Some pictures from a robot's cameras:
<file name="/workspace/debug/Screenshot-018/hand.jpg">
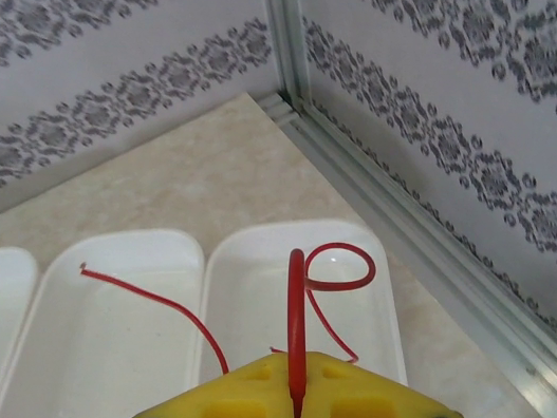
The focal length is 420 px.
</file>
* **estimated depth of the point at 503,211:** 15.2 inches.
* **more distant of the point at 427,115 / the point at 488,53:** The point at 427,115.
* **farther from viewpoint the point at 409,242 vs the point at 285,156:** The point at 285,156.
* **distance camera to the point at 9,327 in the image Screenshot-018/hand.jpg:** 17.7 inches.
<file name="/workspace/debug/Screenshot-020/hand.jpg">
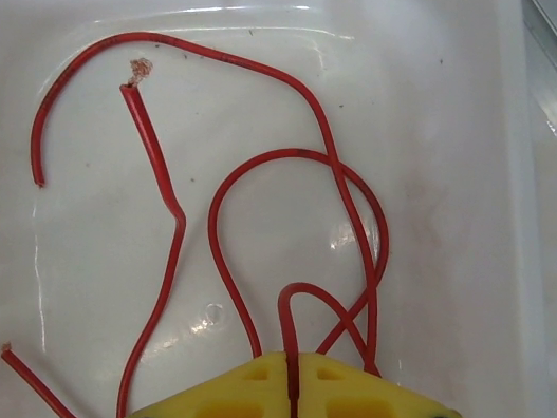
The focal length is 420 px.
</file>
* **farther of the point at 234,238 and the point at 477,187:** The point at 234,238.
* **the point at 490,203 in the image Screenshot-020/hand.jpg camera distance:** 3.7 inches.
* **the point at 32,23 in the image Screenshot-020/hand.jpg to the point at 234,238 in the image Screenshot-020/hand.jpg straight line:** 3.9 inches.
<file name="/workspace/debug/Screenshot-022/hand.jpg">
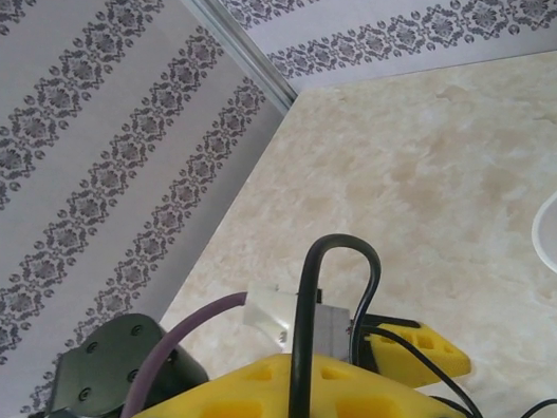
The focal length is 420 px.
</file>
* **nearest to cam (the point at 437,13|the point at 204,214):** The point at 437,13.
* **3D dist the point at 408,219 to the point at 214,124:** 18.3 inches.
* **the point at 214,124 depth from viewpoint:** 32.8 inches.
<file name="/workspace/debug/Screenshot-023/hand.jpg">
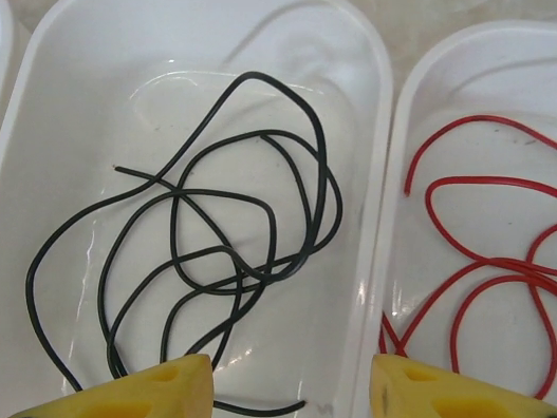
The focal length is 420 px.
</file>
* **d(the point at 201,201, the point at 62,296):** 3.5 inches.
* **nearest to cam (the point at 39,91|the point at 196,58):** The point at 39,91.
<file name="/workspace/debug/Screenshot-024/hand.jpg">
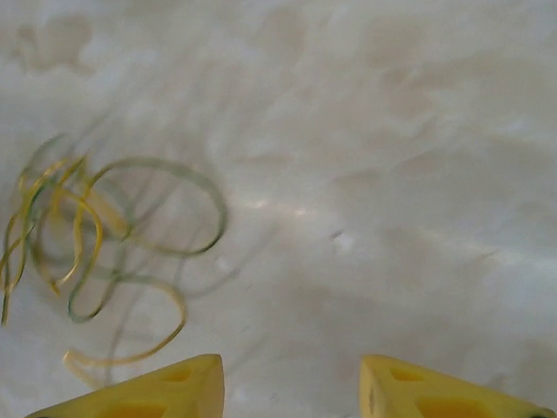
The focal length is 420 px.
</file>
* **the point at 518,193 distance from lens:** 5.8 inches.
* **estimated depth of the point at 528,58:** 5.8 inches.
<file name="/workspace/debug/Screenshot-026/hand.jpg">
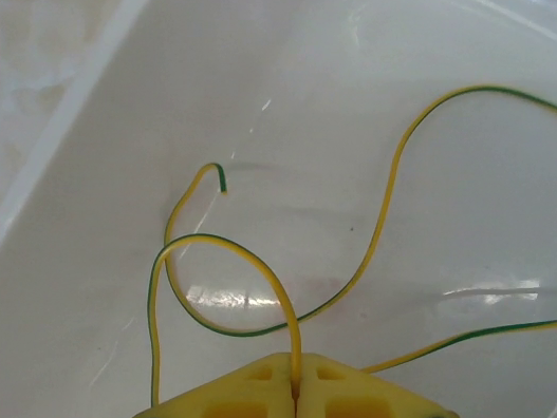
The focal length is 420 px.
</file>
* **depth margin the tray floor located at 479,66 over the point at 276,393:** 2.3 inches.
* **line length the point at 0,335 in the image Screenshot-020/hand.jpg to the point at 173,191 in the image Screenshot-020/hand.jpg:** 3.0 inches.
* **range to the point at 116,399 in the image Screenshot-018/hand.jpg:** 15.1 inches.
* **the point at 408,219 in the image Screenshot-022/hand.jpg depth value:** 20.5 inches.
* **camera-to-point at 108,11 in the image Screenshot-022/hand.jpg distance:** 27.1 inches.
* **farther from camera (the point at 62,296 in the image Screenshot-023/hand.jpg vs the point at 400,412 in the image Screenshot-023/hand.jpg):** The point at 62,296 in the image Screenshot-023/hand.jpg.
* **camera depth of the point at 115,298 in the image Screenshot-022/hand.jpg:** 29.3 inches.
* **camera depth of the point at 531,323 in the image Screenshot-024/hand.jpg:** 5.8 inches.
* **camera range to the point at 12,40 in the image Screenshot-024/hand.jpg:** 7.8 inches.
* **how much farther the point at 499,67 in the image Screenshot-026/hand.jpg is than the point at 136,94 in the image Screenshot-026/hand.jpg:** 1.2 inches.
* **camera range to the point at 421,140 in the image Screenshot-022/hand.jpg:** 23.0 inches.
